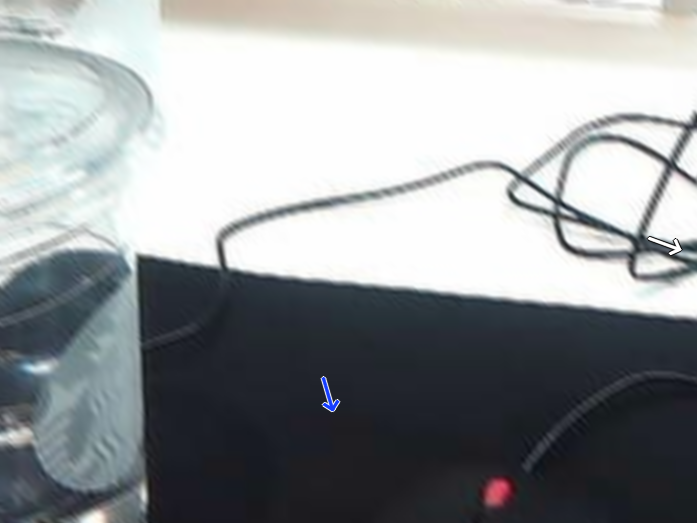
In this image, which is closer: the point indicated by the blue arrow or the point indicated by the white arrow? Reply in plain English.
The point indicated by the blue arrow is nearer the lens.
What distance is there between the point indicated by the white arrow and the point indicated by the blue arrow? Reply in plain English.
Looks like 16.0 centimetres.
